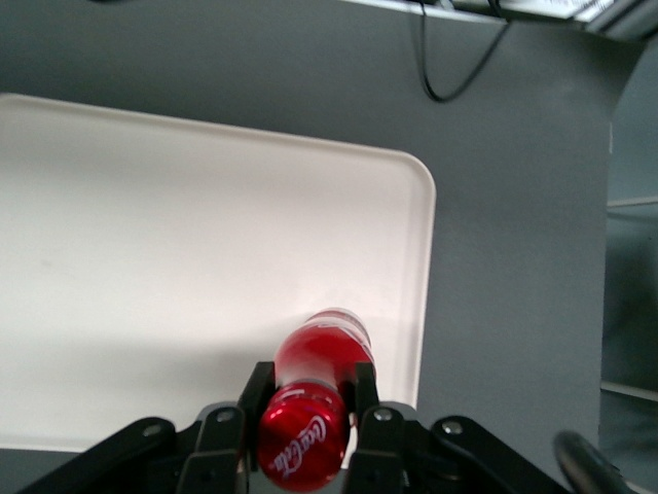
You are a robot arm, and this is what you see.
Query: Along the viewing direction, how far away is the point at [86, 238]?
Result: About 30.8 centimeters
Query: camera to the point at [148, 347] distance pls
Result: About 30.7 centimeters
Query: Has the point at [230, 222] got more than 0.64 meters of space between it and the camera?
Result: No
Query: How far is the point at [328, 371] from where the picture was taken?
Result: About 14.5 centimeters
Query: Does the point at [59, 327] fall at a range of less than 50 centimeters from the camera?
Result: Yes
